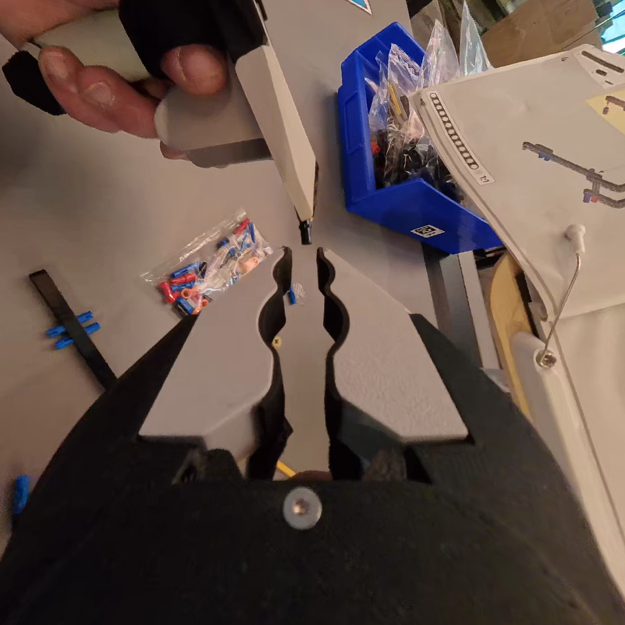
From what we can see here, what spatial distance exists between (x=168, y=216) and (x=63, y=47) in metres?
0.123

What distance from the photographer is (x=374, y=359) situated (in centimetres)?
8.2

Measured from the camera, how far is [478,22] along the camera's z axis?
3.436 metres

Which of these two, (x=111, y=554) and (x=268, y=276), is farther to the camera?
(x=268, y=276)

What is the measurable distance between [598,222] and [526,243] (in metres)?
0.052

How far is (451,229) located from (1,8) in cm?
45.2

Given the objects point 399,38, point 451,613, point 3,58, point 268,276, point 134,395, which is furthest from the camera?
point 399,38

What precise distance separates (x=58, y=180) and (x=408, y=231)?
394 millimetres

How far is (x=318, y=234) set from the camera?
1.160 feet

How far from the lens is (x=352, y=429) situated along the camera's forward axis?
2.92 inches

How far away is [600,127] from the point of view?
26.4 cm

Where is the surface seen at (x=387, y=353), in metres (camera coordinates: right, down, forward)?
(0.018, 0.010, 0.083)

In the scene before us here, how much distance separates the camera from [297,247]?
0.331 m

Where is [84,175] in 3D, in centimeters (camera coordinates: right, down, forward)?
(-15.7, -9.5, 21.2)

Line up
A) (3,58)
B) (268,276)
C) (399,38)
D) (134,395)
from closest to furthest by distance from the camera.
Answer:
(134,395) → (268,276) → (3,58) → (399,38)

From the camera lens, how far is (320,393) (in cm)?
31.9

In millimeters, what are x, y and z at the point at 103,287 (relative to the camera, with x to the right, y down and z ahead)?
(-138, -18, 212)

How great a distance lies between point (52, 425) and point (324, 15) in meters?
0.603

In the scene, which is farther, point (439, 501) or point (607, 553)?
point (607, 553)

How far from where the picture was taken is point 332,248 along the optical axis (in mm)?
365

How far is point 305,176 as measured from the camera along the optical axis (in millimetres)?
132

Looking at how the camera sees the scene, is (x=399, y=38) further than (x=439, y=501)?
Yes

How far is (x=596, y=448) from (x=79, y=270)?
344 millimetres
